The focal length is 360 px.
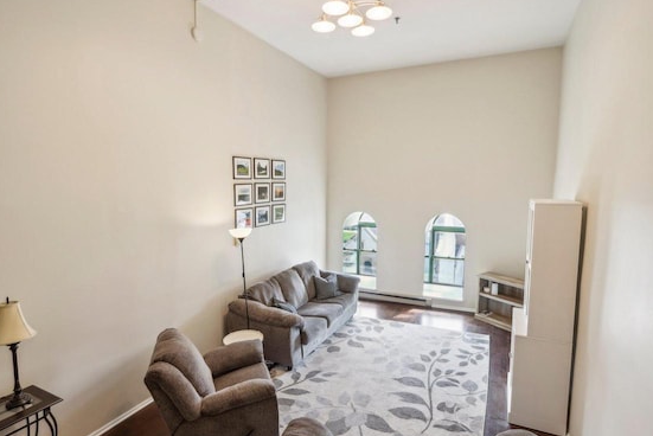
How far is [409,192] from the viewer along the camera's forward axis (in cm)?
658

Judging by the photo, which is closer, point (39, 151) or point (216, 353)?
point (39, 151)

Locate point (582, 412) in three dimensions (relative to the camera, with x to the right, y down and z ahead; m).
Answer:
(1.91, 1.46, 2.68)

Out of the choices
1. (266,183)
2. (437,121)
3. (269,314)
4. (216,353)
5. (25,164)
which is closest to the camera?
(25,164)

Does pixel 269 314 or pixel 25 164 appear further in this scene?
pixel 269 314

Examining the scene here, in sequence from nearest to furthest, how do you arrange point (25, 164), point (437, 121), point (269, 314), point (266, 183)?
1. point (25, 164)
2. point (269, 314)
3. point (266, 183)
4. point (437, 121)

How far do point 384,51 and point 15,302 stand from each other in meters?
5.34

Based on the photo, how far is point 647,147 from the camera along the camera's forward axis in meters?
1.81

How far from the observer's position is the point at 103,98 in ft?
10.2

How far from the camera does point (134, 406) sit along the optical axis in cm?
347

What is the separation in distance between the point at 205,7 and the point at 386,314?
5065mm

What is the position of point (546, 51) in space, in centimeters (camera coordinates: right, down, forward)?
(330, -249, 551)

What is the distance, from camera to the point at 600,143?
2.76 metres

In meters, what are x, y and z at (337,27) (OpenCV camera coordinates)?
(0.14, -2.43, 4.74)

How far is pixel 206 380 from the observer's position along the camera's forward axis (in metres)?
2.92

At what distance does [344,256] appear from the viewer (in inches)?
288

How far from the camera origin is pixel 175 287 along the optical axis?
152 inches

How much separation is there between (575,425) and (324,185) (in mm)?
5261

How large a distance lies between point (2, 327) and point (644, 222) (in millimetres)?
3677

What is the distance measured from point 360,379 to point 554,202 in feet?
8.80

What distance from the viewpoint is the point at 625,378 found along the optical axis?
185 cm

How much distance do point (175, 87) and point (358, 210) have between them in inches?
160

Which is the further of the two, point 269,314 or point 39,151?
point 269,314
